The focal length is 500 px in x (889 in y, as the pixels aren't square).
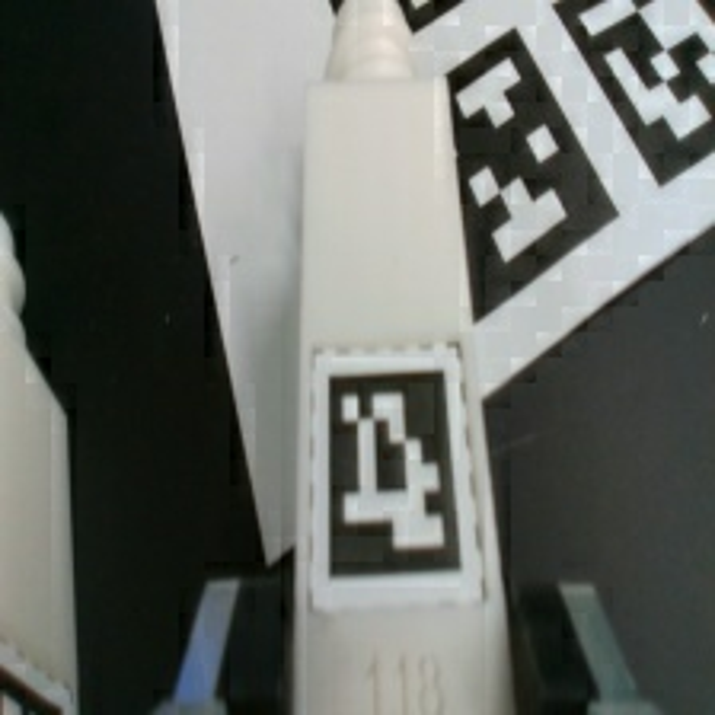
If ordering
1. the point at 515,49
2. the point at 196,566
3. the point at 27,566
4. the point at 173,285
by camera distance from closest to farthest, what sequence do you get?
the point at 27,566 → the point at 196,566 → the point at 173,285 → the point at 515,49

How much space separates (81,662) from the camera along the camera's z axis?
0.101 meters

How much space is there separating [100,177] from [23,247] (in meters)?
0.022

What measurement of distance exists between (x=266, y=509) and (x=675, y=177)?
116mm

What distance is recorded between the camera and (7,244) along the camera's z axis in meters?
0.117

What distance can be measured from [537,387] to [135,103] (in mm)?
124

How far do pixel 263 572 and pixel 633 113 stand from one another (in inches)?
4.80

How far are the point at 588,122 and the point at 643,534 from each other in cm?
6.9

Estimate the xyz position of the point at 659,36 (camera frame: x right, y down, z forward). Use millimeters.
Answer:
(89, -54, 152)

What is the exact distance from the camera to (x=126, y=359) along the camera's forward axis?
0.124m

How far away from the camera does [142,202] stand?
140 mm

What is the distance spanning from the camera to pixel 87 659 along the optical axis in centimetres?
10.1

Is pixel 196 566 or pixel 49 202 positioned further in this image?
pixel 49 202

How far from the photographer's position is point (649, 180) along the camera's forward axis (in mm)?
134

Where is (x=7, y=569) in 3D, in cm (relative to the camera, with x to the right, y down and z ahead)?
(-5.6, 1.9, 8.0)

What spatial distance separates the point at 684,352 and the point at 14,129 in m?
0.187

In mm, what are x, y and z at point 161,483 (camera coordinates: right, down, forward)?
(-45, 16, 113)

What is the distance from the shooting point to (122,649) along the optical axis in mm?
101

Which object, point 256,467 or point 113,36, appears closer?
point 256,467

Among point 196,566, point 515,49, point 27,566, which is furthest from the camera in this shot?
point 515,49

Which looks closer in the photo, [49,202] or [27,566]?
[27,566]

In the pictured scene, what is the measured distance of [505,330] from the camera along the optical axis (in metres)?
0.121

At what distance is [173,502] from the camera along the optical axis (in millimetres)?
111
